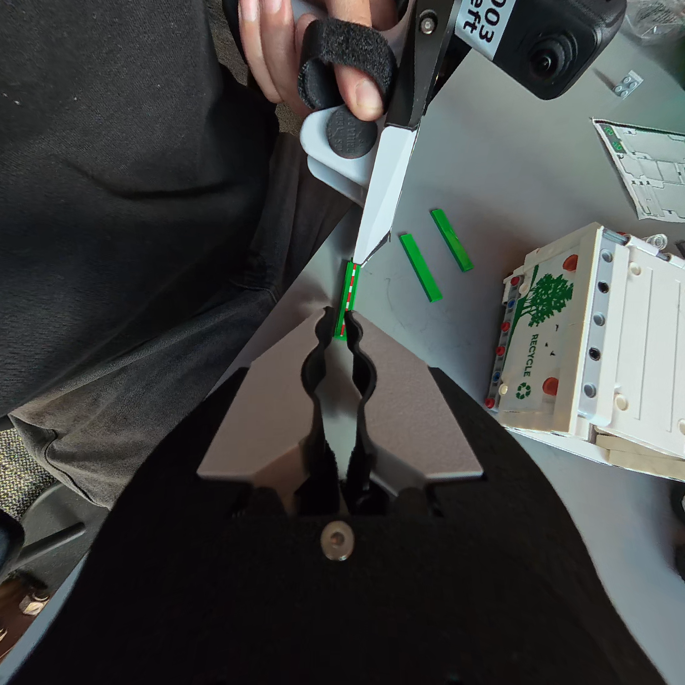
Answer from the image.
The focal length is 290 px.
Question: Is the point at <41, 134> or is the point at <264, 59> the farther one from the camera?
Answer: point at <264, 59>

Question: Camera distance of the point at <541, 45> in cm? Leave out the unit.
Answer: 15.8

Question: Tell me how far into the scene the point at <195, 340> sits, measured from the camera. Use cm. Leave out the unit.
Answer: 28.3

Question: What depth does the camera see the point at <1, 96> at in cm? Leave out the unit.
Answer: 10.9

